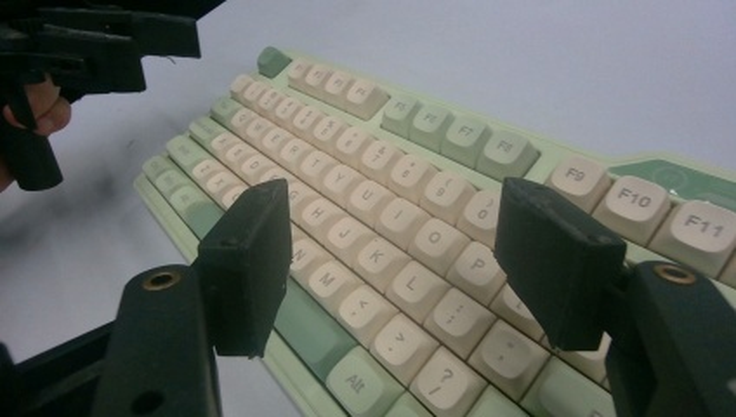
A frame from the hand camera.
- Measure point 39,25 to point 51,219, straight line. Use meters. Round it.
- 0.14 metres or so.
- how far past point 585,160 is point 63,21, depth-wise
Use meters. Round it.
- It's 0.08 metres farther away.
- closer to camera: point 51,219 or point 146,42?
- It looks like point 146,42 is nearer.
